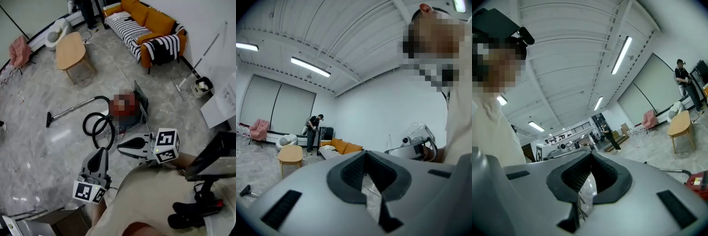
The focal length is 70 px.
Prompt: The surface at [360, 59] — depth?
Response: 157 centimetres

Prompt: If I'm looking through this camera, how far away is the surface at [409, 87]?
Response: 113 centimetres

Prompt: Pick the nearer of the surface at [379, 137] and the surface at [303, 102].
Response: the surface at [379, 137]

